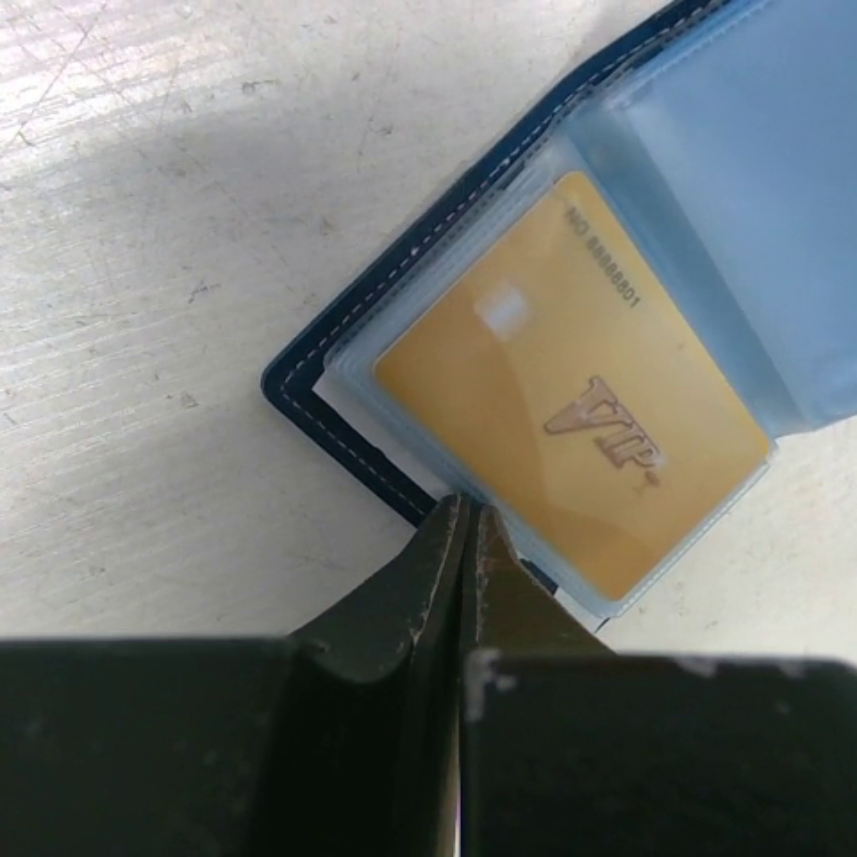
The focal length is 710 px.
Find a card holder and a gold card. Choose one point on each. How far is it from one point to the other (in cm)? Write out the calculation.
Card holder: pixel (820, 183), depth ≈ 13.0 cm
Gold card: pixel (554, 370), depth ≈ 14.0 cm
Difference in the image plane ≈ 6.0 cm
Depth difference = 14.0 - 13.0 = 1.0 cm
Straight-line distance = √(difference in the image plane² + depth difference²) = √(6.0² + 1.0²) = 6.1 cm
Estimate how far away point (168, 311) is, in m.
0.120
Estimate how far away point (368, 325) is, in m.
0.129
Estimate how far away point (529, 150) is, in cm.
13.3
